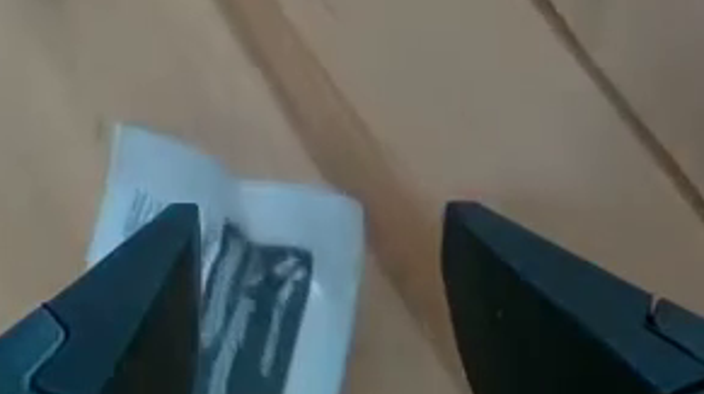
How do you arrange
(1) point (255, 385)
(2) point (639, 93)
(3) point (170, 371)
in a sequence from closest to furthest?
(3) point (170, 371)
(2) point (639, 93)
(1) point (255, 385)

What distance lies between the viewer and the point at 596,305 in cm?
7.9

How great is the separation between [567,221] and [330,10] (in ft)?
0.17

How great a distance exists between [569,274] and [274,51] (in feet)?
0.23

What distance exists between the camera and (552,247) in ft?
0.31

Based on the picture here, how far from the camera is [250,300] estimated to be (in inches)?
5.49

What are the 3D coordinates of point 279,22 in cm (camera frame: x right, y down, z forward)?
(-1.3, -3.1, 13.6)

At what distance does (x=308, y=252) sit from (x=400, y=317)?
0.061 ft

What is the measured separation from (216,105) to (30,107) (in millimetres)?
44

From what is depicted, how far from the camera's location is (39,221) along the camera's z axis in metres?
0.15

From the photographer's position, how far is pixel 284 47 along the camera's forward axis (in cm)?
13.6

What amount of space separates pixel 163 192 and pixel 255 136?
0.02 m

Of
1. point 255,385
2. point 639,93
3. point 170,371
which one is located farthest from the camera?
point 255,385

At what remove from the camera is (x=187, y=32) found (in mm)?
142

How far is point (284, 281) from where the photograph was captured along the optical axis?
137mm

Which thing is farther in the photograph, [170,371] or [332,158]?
[332,158]

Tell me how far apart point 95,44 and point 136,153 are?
0.02 m

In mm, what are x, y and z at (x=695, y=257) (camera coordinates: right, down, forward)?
(47, 8, 117)

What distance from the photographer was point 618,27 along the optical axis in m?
0.12

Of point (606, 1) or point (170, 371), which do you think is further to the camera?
point (606, 1)

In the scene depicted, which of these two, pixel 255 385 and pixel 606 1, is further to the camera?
pixel 255 385

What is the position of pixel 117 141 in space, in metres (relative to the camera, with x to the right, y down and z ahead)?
(-0.046, -0.011, 0.148)

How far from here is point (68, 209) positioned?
0.15 metres
